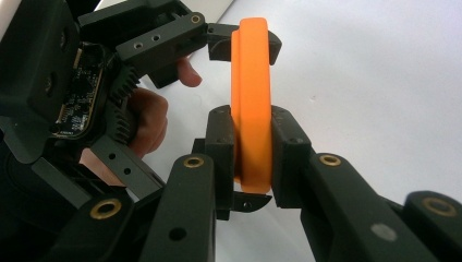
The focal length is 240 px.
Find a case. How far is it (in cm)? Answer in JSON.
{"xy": [251, 103], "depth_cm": 9.7}
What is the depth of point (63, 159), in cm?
11.6
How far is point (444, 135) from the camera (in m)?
0.183
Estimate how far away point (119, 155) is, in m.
0.115
